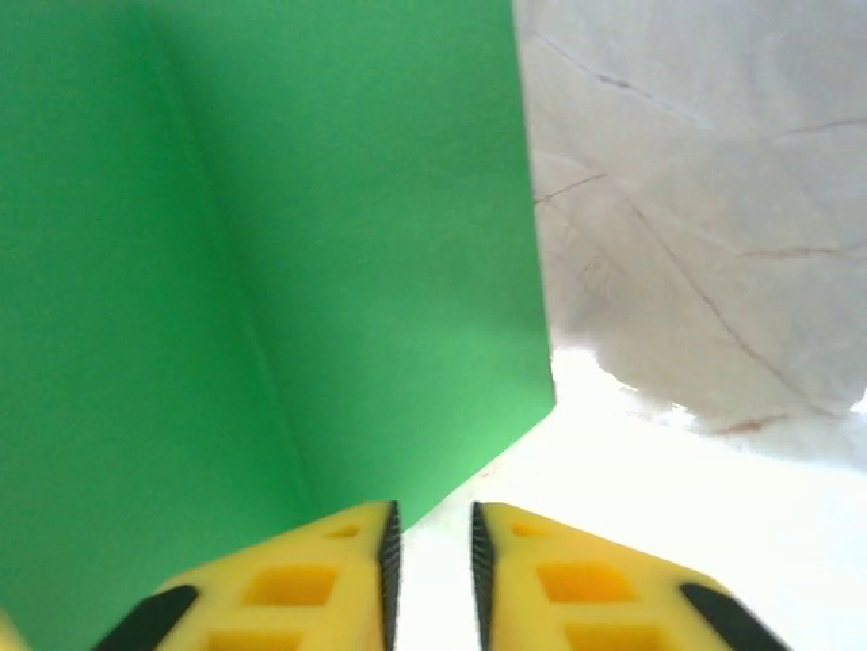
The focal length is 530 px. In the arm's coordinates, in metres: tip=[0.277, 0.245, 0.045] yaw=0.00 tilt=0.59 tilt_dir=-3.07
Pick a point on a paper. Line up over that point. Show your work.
Paper: pixel (271, 244)
Going straight down, the gripper lands at: (524, 419)
Gap right in the image ~ -0.072 m
Gap up in the image ~ 0.029 m
Image right, in the arm's axes = (cos(yaw), sin(yaw)) = (cos(0.00), sin(0.00)) = (1.000, 0.000)
Image up, in the arm's axes = (-sin(yaw), cos(yaw)) = (0.000, 1.000)
Move = gap right * image right + gap up * image up = -0.072 * (1.000, 0.000) + 0.029 * (0.000, 1.000) = (-0.072, 0.029) m
New position = tip + move = (0.277, 0.245) + (-0.072, 0.029) = (0.205, 0.274) m
Length of the move = sqrt((-0.072)**2 + 0.029**2) = 0.078 m
Lined up to begin with (within 0.02 m)? 0.078 >= 0.02, so no
